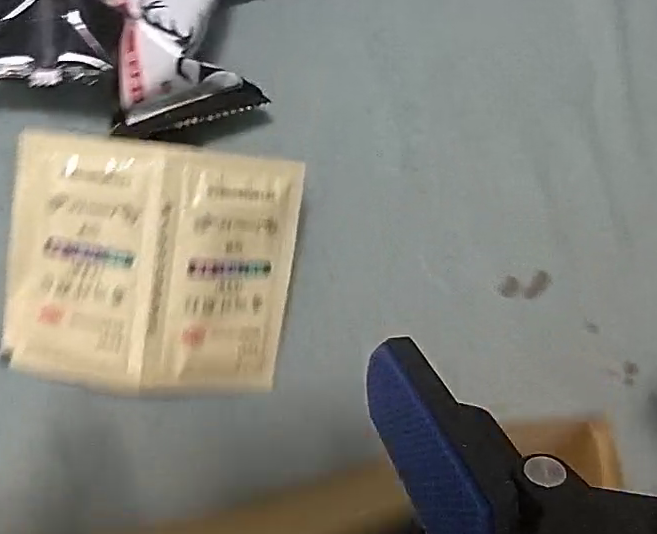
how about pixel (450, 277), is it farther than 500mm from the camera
no
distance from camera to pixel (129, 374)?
187mm
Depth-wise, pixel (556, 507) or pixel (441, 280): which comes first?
pixel (556, 507)
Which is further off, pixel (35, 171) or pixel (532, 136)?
pixel (532, 136)
